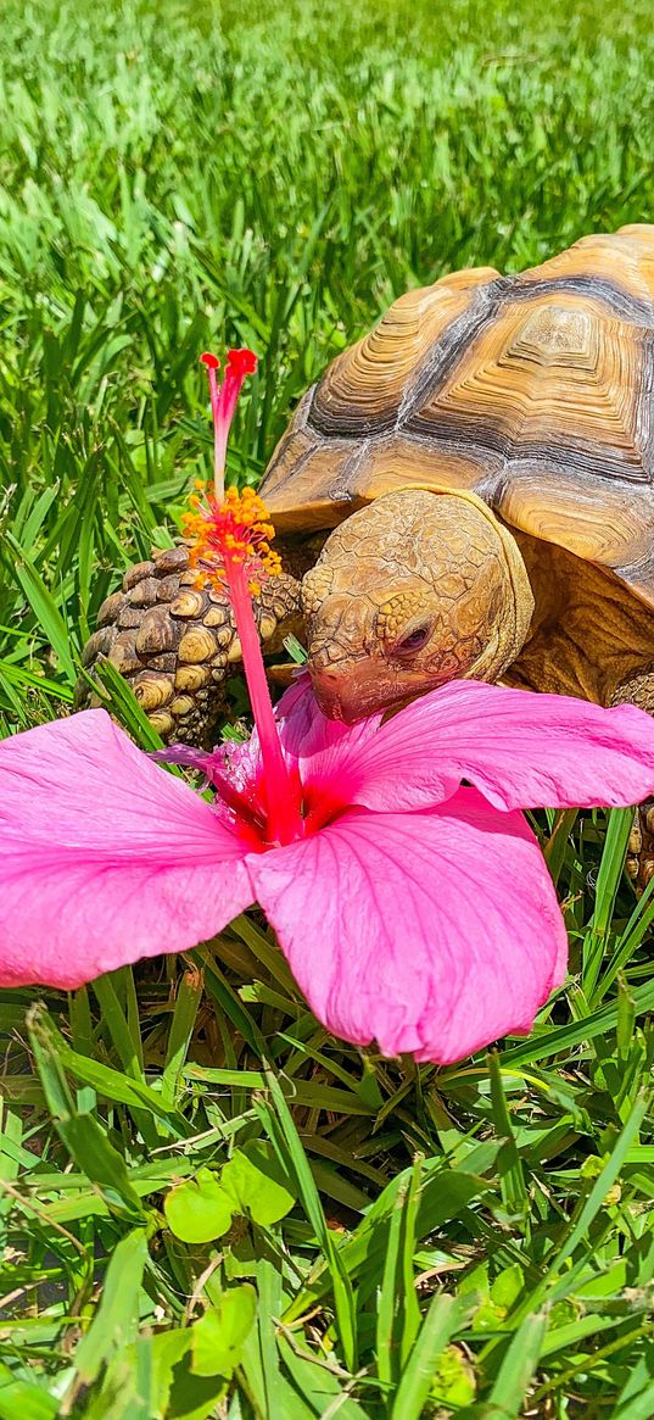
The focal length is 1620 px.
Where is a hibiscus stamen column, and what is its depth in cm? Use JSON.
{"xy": [239, 575], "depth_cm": 27.2}
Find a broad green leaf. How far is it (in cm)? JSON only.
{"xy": [257, 1184], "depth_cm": 25.5}
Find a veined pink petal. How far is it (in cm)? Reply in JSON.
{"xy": [419, 926], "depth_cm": 23.1}
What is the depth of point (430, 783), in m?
0.258
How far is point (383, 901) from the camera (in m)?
0.236
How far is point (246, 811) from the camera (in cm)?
28.5
